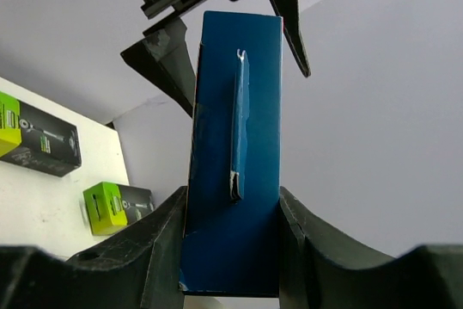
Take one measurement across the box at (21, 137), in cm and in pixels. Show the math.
True size ≈ 10.5 cm
Edge pixels: (14, 163), (30, 106)
Apparent size = √((30 − 14)² + (163 − 106)²) = 59 px
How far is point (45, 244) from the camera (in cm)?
56.9
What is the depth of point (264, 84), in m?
0.128
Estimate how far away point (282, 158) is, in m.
0.761
